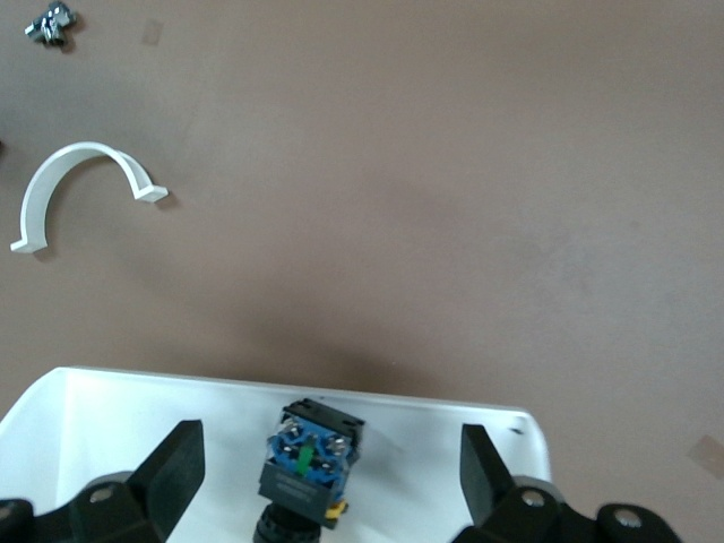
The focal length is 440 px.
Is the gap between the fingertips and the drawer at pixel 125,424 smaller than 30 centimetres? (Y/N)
Y
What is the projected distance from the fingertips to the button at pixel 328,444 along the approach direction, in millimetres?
23
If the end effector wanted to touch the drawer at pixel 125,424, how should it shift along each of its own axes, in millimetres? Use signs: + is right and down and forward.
[-122, 34, 76]
